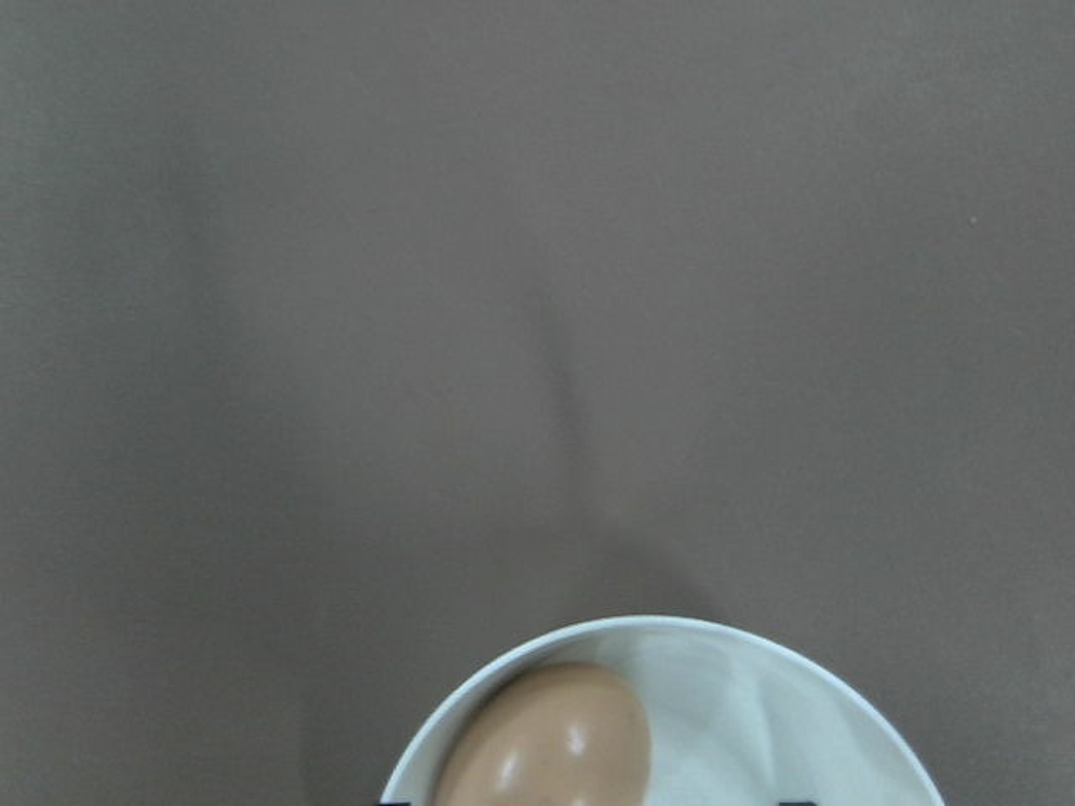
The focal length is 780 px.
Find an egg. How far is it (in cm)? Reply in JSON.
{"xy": [548, 739], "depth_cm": 16.2}
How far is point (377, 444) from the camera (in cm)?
21.5
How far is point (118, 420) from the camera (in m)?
0.22
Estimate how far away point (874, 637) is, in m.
0.20
